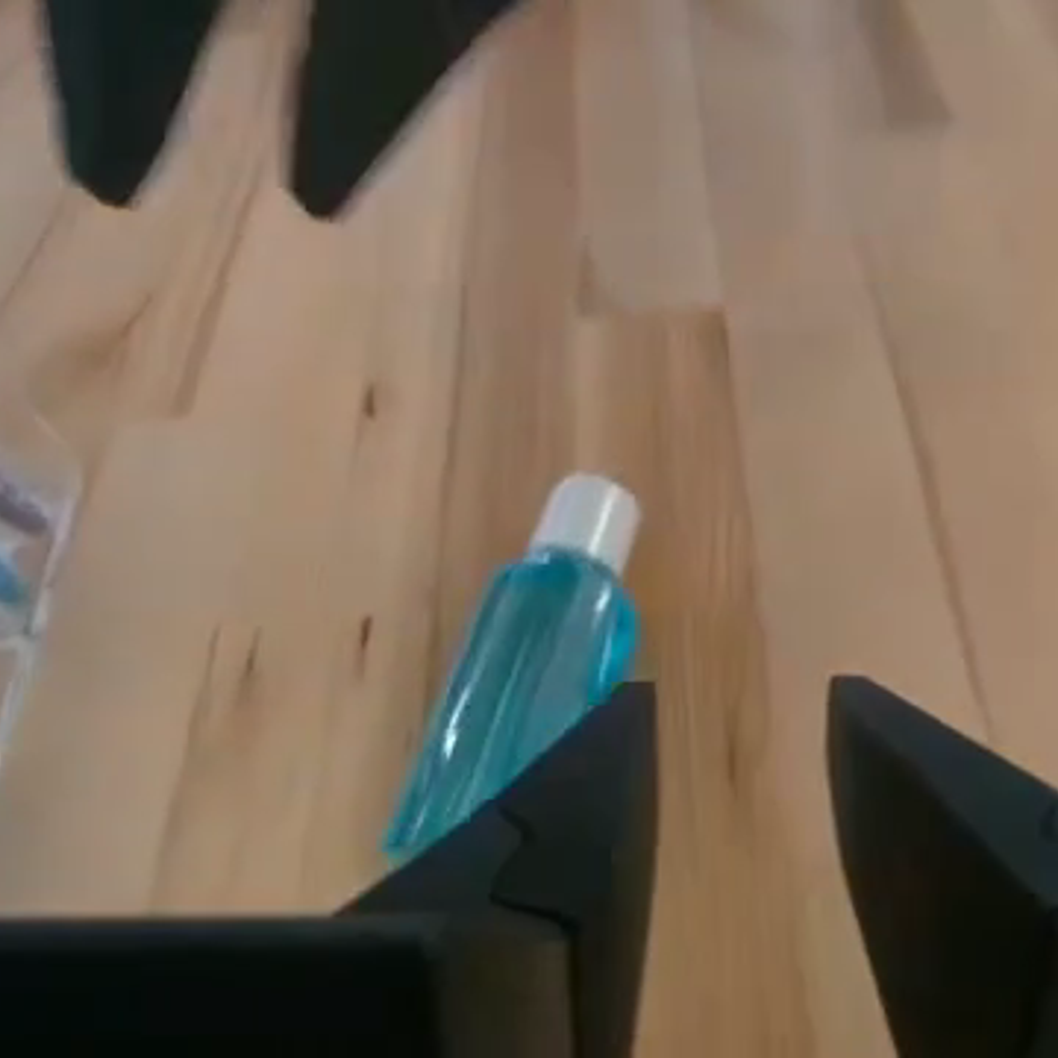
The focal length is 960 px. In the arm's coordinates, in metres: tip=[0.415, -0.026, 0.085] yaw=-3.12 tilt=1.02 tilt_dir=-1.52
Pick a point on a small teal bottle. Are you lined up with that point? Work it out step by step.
Small teal bottle: pixel (545, 662)
Going straight down, the gripper lands at: (747, 938)
Gap right in the picture ≈ -0.039 m
Gap up in the picture ≈ 0.050 m
Picture right, in the arm's axes = (cos(yaw), sin(yaw)) = (cos(-3.12), sin(-3.12)) = (-1.000, -0.022)
Picture up, in the arm's axes = (-sin(yaw), cos(yaw)) = (0.022, -1.000)
Move = gap right × picture right + gap up × picture up = -0.039 × (-1.000, -0.022) + 0.050 × (0.022, -1.000) = (0.040, -0.049) m
Target = tip + move = (0.415, -0.026) + (0.040, -0.049) = (0.455, -0.075) m
Distance to move = √(0.040² + (-0.049)²) = 0.063 m
Lined up (within 0.02 m)? 0.063 ≥ 0.02, so no
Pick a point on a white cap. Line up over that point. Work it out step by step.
White cap: pixel (589, 515)
Going straight down, the gripper lands at: (747, 938)
Gap right in the picture ≈ -0.031 m
Gap up in the picture ≈ 0.085 m
Picture right, in the arm's axes = (cos(yaw), sin(yaw)) = (cos(-3.12), sin(-3.12)) = (-1.000, -0.022)
Picture up, in the arm's axes = (-sin(yaw), cos(yaw)) = (0.022, -1.000)
Move = gap right × picture right + gap up × picture up = -0.031 × (-1.000, -0.022) + 0.085 × (0.022, -1.000) = (0.033, -0.084) m
Target = tip + move = (0.415, -0.026) + (0.033, -0.084) = (0.448, -0.110) m
Distance to move = √(0.033² + (-0.084)²) = 0.090 m
Lined up already (within 0.02 m)? 0.090 ≥ 0.02, so no
